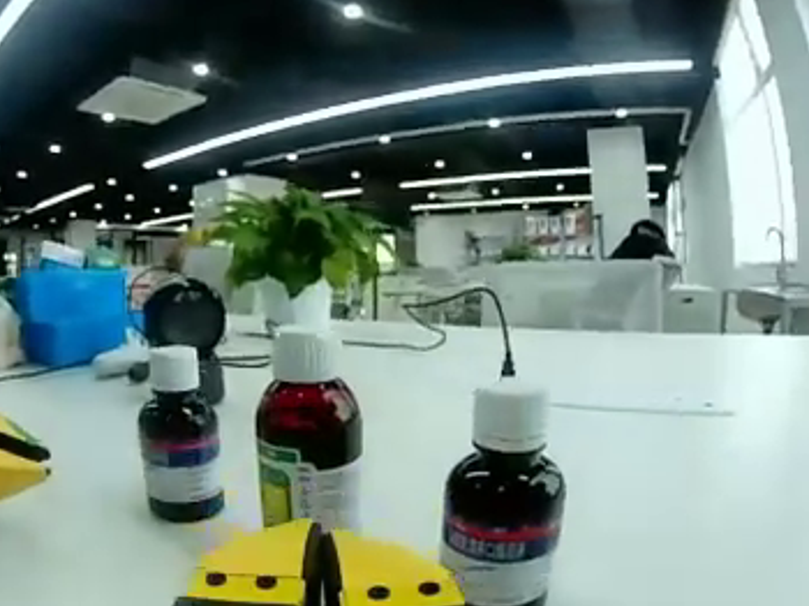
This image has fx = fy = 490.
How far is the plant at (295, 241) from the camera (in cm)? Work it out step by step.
Real size: about 32.6 cm
Edges: (213, 233), (376, 250)
Apparent size = sqrt((376 - 213)^2 + (250 - 233)^2) = 164 px
Distance = focal length * real size / apparent size = 490 * 32.6 / 164 = 97.4 cm
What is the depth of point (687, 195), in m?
4.646
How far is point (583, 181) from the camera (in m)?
4.878
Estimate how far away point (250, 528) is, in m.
0.244
